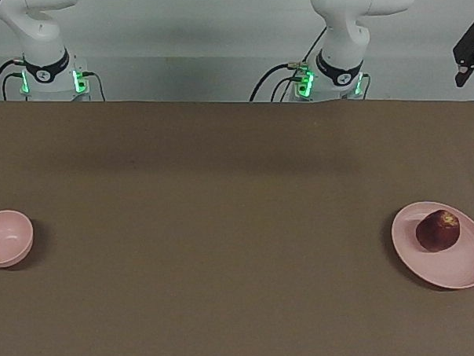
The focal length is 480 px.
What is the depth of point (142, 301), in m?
0.920
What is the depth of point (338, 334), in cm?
88.7
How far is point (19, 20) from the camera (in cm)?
117.2
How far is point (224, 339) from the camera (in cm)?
87.8
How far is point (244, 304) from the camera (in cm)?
91.9
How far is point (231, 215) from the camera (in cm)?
103.9
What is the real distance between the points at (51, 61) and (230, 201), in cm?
62.2
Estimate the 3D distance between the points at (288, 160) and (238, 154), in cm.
11.9
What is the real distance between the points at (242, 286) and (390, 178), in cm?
44.2
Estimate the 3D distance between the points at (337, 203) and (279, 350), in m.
0.361
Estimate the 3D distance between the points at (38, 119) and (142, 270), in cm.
50.2
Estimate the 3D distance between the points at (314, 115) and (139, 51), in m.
0.934
